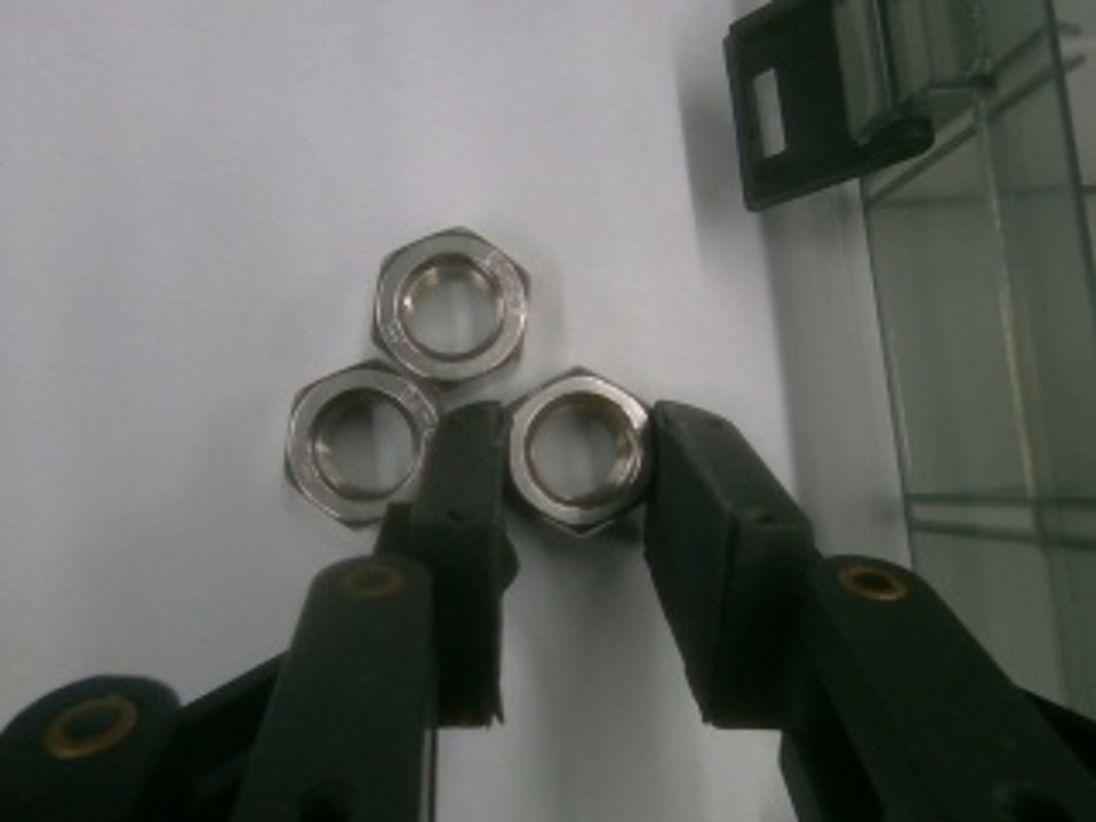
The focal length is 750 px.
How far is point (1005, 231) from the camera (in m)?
0.081
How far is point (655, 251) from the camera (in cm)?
11.5
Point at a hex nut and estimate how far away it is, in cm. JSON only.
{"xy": [583, 392], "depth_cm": 8.9}
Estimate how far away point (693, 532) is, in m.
0.077
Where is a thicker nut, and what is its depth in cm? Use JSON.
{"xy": [453, 251], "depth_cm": 10.2}
